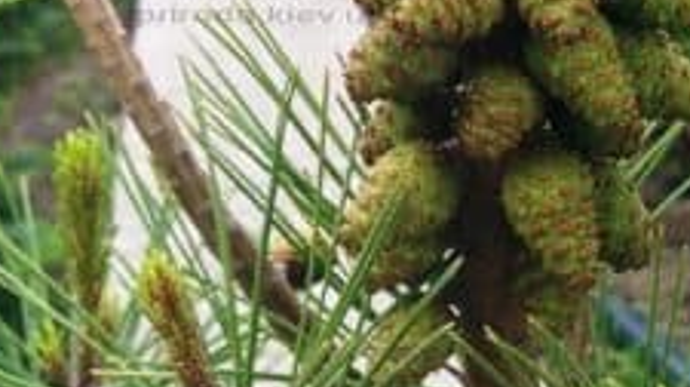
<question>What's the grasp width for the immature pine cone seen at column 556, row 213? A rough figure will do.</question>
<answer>0.02m</answer>
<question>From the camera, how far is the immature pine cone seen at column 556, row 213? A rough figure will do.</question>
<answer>0.57m</answer>
